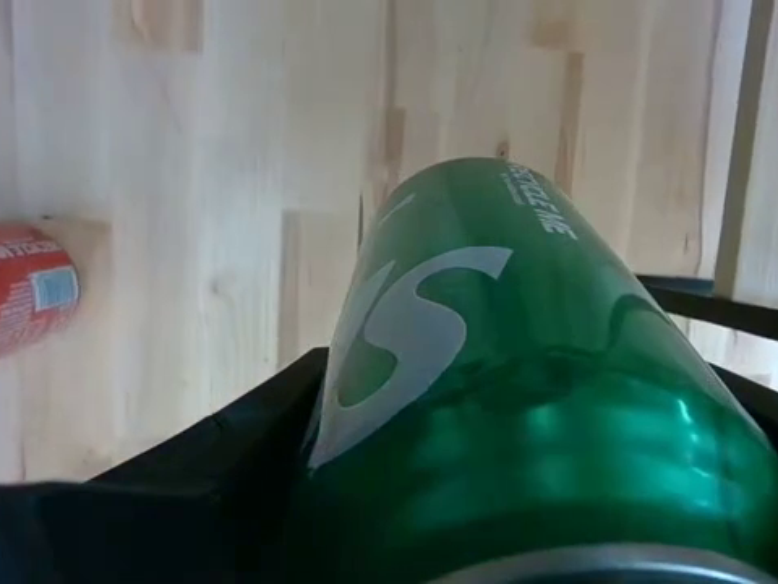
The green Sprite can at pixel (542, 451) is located 5.3 centimetres from the end effector's fingertips.
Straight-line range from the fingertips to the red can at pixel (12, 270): 24.5 centimetres.
